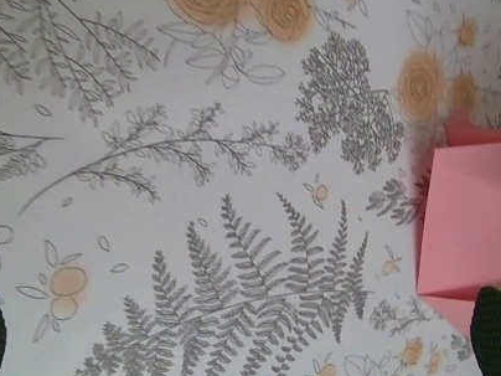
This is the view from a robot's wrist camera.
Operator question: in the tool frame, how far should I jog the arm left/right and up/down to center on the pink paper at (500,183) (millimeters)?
right: 156 mm and down: 75 mm
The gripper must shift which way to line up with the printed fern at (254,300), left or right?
right
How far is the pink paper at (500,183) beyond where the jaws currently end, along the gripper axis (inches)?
about 7 in
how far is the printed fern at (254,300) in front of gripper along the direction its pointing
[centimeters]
about 10 cm
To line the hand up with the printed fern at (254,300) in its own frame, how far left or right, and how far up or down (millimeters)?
right: 11 mm and down: 96 mm
